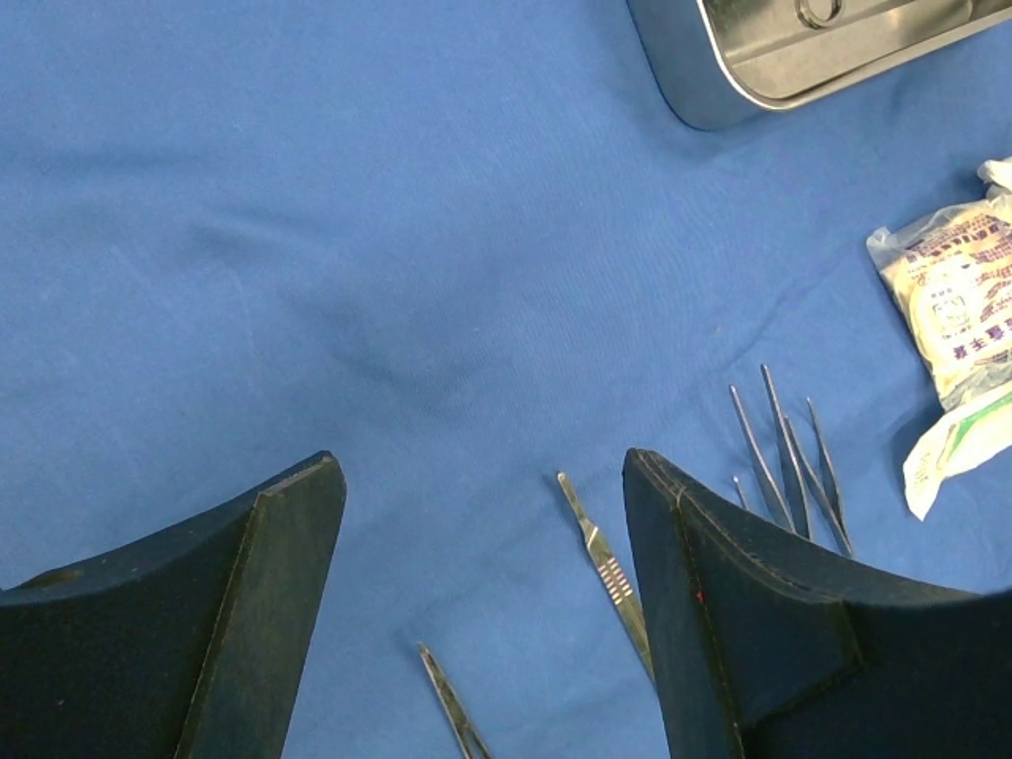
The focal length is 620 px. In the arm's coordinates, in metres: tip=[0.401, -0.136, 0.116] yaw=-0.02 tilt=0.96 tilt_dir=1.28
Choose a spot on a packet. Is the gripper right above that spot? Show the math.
Packet: at (943, 268)
Spot straight below the gripper: (406, 444)
Error right in the picture ≈ 0.262 m
Error up in the picture ≈ 0.081 m
Picture right, in the arm's axes = (cos(yaw), sin(yaw)) = (cos(-0.02), sin(-0.02)) = (1.000, -0.020)
Picture up, in the arm's axes = (-sin(yaw), cos(yaw)) = (0.020, 1.000)
Move = error right * picture right + error up * picture up = 0.262 * (1.000, -0.020) + 0.081 * (0.020, 1.000) = (0.264, 0.076) m
New position = tip + move = (0.401, -0.136) + (0.264, 0.076) = (0.665, -0.060) m
Length of the move = sqrt(0.264^2 + 0.076^2) = 0.275 m
Lined up (within 0.02 m)? 0.275 >= 0.02, so no
